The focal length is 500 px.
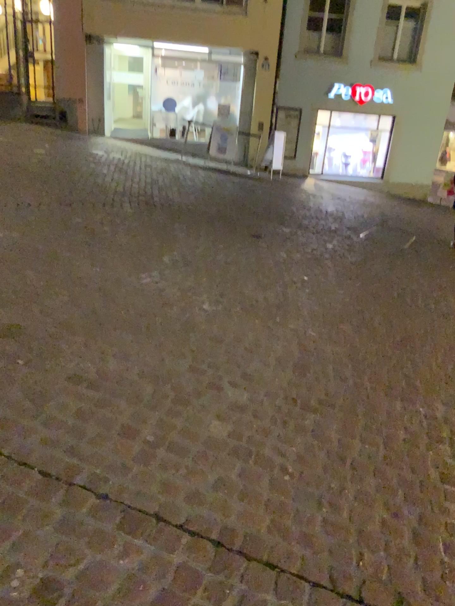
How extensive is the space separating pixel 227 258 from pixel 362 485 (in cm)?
290

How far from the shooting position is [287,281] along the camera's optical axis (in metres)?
4.29

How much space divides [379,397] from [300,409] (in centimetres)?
51

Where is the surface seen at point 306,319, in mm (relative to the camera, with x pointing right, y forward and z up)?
(560, 3549, -164)

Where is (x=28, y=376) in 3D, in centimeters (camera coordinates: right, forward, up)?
(-92, 232, -37)

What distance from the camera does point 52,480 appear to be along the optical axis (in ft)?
5.67

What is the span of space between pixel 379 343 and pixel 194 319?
1.26 meters

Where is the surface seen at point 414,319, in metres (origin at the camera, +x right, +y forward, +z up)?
(1.47, 3.93, -0.18)

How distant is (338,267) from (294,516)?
3467mm

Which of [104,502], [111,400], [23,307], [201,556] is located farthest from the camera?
[23,307]

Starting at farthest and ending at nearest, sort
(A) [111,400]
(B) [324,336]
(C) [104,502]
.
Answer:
(B) [324,336] → (A) [111,400] → (C) [104,502]

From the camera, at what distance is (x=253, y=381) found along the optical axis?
2611 millimetres

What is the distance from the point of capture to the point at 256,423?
7.41ft

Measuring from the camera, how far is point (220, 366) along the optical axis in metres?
2.69

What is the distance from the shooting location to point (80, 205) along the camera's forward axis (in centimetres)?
491

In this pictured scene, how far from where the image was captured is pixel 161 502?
67.6 inches

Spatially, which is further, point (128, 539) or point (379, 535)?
point (379, 535)

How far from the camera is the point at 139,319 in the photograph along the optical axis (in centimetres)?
310

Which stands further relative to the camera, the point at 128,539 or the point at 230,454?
the point at 230,454

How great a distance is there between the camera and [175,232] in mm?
4887

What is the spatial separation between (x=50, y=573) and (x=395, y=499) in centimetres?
126

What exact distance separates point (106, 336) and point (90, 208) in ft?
7.97
